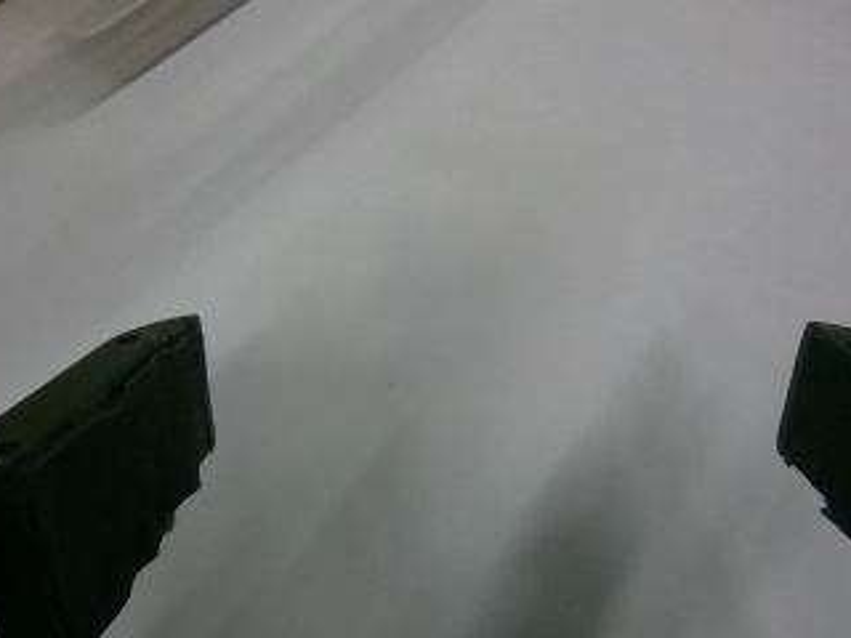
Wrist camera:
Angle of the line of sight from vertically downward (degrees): 25 deg
